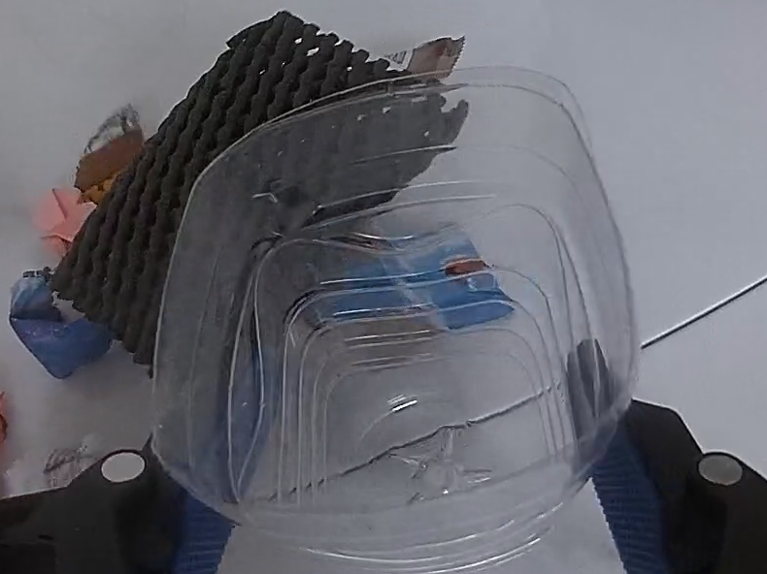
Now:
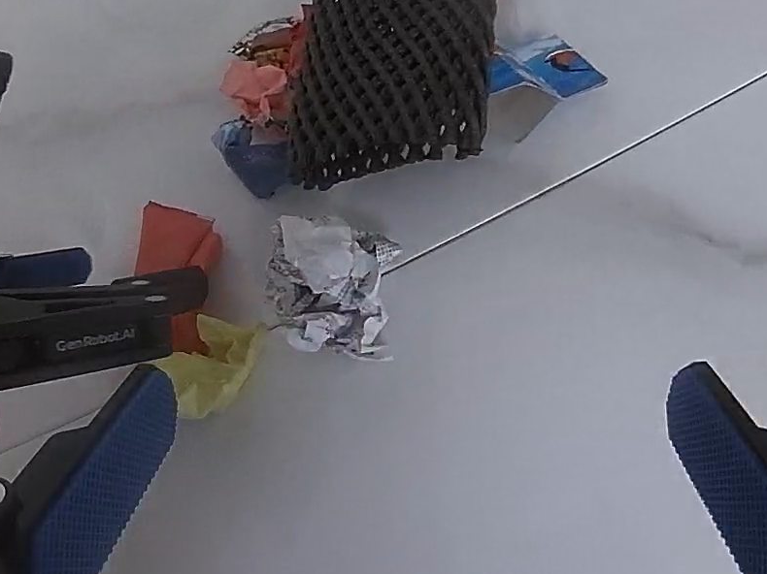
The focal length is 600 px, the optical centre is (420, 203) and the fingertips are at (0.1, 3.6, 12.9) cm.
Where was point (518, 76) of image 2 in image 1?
[397, 292]
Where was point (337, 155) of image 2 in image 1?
[129, 348]
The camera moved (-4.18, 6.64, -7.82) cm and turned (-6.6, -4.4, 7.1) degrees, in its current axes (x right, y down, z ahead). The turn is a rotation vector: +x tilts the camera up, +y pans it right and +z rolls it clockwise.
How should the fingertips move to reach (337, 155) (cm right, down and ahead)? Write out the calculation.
In image 1: (129, 348)
Lens distortion: too large to triangulate
Estimated depth: about 25.1 cm
Right of the camera = (x - centre x) * depth / focal length = (337 - 420) * 25.1 / 600 = -3.5 cm
Down from the camera = (y - centre y) * depth / focal length = (155 - 203) * 25.1 / 600 = -2.0 cm
From the fingertips = (right, down, depth) - fingertips = (-3.5, -2.0, 25.1) - (0.1, 3.6, 12.9) = (-3.6, -5.6, 12.2) cm
Between the fingers? no
